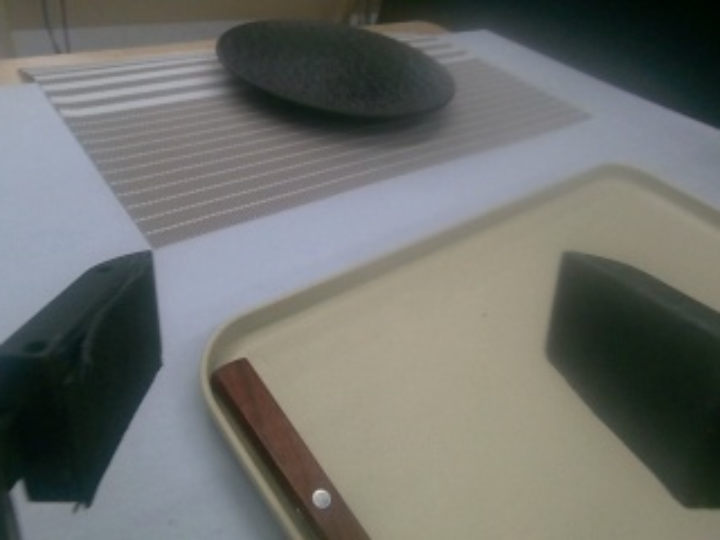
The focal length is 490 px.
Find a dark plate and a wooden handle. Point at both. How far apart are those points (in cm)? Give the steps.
Dark plate: at (340, 70), depth ≈ 44.2 cm
Wooden handle: at (239, 388), depth ≈ 18.2 cm
Difference in the image plane ≈ 23.2 cm
Depth difference = 44.2 - 18.2 = 26.0 cm
Distance = √(difference in the image plane² + depth difference²) = √(23.2² + 26.0²) = 34.8 cm
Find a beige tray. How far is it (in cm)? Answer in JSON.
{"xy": [464, 451], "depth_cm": 19.3}
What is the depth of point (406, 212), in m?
0.31
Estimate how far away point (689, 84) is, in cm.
53.9
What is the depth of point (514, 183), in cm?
36.4
